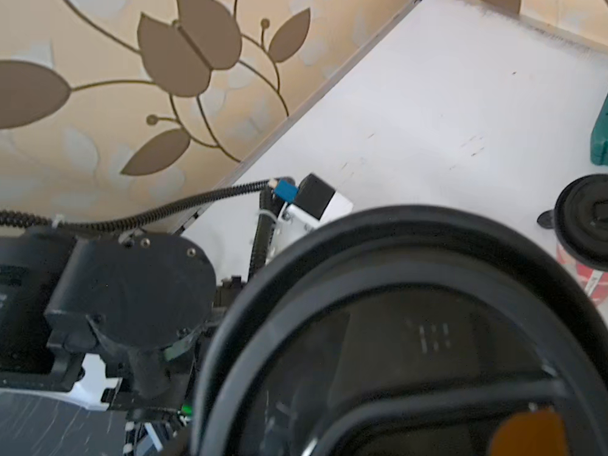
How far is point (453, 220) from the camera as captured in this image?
7.7 cm

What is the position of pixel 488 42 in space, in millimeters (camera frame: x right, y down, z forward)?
(333, -316, 667)

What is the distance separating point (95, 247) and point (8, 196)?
527 millimetres

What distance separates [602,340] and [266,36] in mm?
765

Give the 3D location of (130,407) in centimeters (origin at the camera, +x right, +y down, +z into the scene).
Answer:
(-10.0, 10.1, 29.8)

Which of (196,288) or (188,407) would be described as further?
(188,407)

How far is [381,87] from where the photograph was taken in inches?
28.67

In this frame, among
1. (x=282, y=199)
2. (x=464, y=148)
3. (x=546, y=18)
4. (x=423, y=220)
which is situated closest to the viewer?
(x=423, y=220)

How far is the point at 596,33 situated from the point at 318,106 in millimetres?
509

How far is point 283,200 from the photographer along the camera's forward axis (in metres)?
0.35

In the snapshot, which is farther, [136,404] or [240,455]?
[136,404]

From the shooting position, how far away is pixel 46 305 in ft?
0.81

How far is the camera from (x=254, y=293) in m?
0.09

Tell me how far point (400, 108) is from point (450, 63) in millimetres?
127

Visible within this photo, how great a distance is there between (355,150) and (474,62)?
26.0 centimetres

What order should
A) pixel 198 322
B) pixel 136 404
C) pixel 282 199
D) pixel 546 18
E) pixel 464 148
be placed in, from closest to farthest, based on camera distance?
pixel 198 322
pixel 136 404
pixel 282 199
pixel 464 148
pixel 546 18

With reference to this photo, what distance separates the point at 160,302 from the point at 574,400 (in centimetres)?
21.6

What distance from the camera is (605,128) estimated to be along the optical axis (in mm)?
448

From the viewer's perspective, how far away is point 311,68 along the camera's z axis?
827mm

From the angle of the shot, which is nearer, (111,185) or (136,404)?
(136,404)

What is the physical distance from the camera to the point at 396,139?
0.66m

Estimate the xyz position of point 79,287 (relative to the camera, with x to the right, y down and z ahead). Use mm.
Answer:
(-105, 25, 239)

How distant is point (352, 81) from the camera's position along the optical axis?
0.77 m
